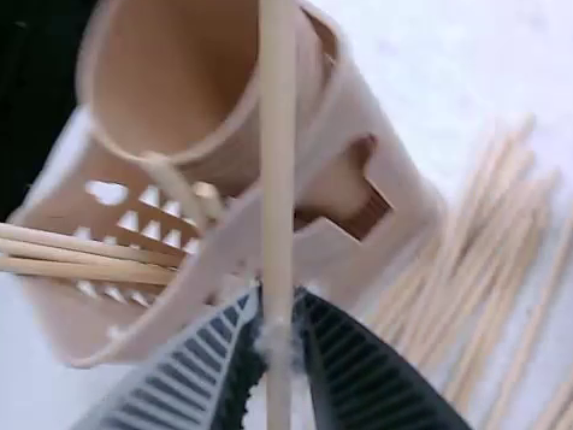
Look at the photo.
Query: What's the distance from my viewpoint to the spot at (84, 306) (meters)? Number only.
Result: 0.229
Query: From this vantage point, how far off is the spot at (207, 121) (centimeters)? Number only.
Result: 22.8
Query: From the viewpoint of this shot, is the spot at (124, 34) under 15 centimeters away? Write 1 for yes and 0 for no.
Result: 0
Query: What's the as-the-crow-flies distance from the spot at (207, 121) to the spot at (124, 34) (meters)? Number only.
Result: 0.049
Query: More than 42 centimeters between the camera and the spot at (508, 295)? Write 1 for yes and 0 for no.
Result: 0
